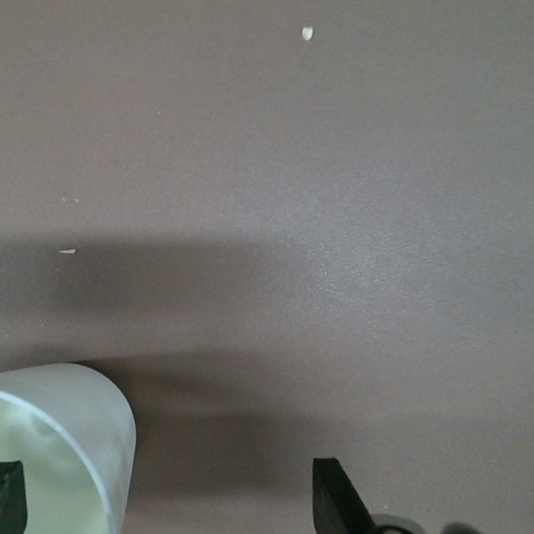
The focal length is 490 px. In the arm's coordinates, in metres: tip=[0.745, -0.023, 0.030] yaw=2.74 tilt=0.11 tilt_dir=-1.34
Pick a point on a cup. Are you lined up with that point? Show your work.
Cup: at (54, 414)
Spot straight below the gripper: (179, 434)
Gap right in the picture ≈ -0.023 m
Gap up in the picture ≈ 0.029 m
Picture right, in the arm's axes = (cos(yaw), sin(yaw)) = (cos(2.74), sin(2.74)) = (-0.920, 0.391)
Picture up, in the arm's axes = (-sin(yaw), cos(yaw)) = (-0.391, -0.920)
Move = gap right × picture right + gap up × picture up = -0.023 × (-0.920, 0.391) + 0.029 × (-0.391, -0.920) = (0.010, -0.036) m
New position = tip + move = (0.745, -0.023) + (0.010, -0.036) = (0.755, -0.059) m
Distance to move = √(0.010² + (-0.036)²) = 0.037 m
Lined up (within 0.02 m)? 0.037 ≥ 0.02, so no
